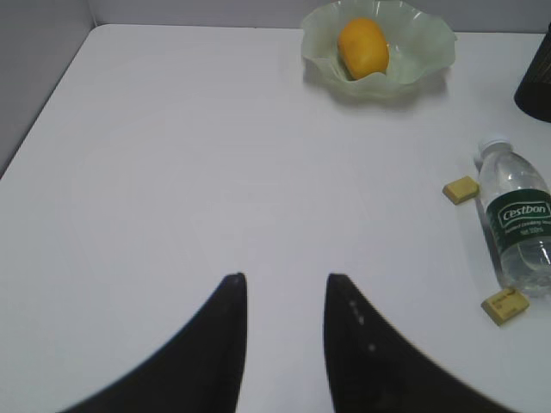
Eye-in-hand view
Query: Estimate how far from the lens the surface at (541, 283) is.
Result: I'd estimate 36.6 centimetres.
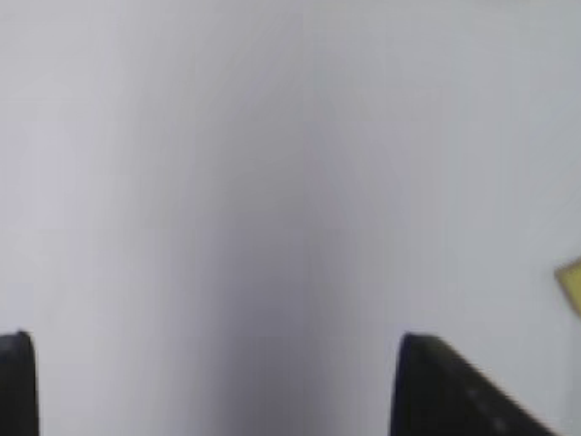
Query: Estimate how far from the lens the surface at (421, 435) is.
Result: I'd estimate 11.0 centimetres.
